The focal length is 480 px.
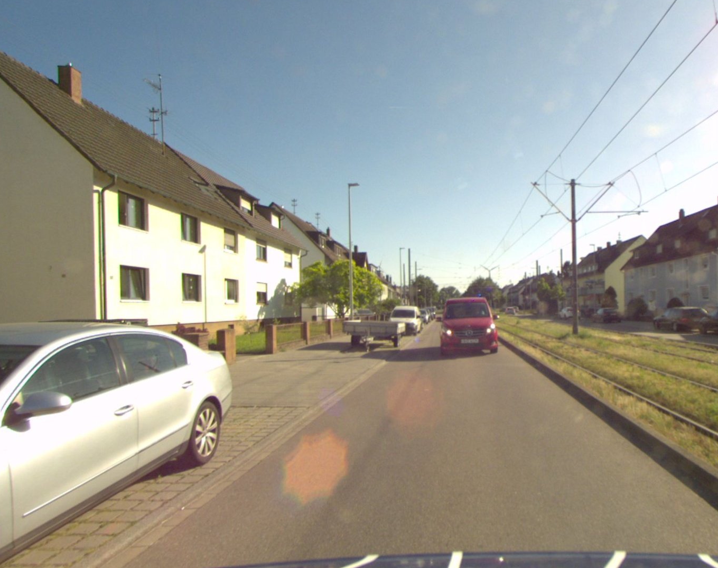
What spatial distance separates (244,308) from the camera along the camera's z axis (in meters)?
29.2

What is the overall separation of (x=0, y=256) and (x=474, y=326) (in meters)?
15.9

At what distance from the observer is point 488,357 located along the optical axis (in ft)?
47.8

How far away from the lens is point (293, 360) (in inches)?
621

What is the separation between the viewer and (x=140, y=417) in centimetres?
420

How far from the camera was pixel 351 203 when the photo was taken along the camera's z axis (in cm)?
2853

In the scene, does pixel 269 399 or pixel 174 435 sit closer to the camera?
pixel 174 435

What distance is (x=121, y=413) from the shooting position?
4.03 metres

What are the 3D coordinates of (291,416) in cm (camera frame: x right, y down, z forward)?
(-97, 213, 795)

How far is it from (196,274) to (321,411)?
1760 centimetres

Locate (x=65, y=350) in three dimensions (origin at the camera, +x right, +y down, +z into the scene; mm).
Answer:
(-2120, 522, 4145)

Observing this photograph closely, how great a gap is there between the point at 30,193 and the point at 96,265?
3.10m

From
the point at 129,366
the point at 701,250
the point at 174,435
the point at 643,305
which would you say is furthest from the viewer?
the point at 643,305

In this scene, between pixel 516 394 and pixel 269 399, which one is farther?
pixel 269 399

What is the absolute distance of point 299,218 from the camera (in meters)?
52.9

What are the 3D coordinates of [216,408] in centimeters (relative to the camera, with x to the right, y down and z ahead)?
(-147, 138, 565)

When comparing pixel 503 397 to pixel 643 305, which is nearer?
pixel 503 397

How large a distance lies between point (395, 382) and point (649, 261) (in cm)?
4954

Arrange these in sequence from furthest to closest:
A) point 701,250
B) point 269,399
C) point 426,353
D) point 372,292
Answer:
point 701,250 > point 372,292 > point 426,353 > point 269,399

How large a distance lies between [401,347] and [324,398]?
11308 millimetres

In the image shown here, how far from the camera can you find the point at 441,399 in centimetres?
865

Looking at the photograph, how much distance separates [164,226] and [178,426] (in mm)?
18839

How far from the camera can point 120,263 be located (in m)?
19.5
